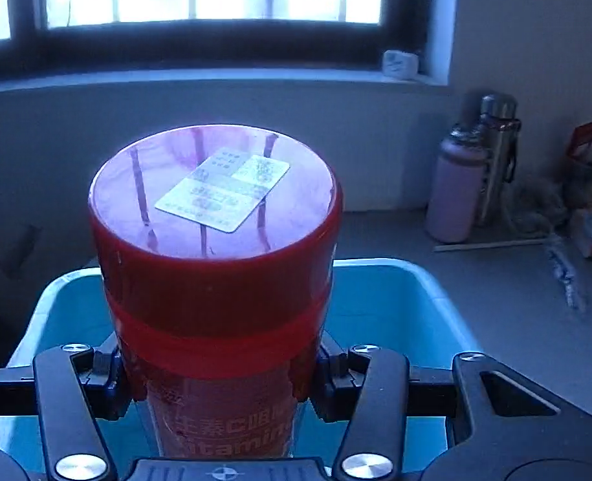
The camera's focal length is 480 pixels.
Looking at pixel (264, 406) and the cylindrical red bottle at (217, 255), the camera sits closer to the cylindrical red bottle at (217, 255).
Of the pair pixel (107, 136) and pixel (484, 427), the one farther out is pixel (107, 136).
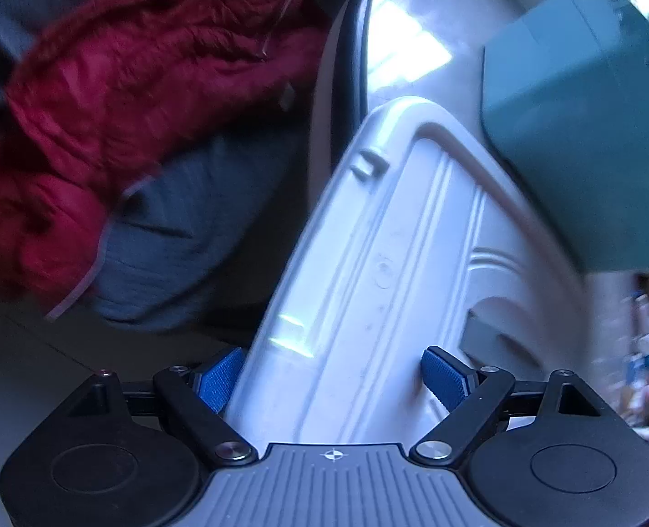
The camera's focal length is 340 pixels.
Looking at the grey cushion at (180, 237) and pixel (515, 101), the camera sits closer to pixel (515, 101).
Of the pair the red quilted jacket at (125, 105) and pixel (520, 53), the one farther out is the red quilted jacket at (125, 105).
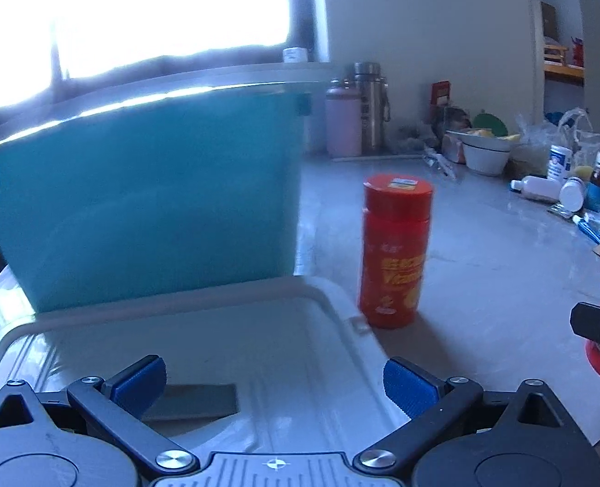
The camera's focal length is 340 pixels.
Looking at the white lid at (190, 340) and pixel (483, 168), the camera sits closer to the white lid at (190, 340).
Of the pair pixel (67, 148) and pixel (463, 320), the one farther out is pixel (463, 320).
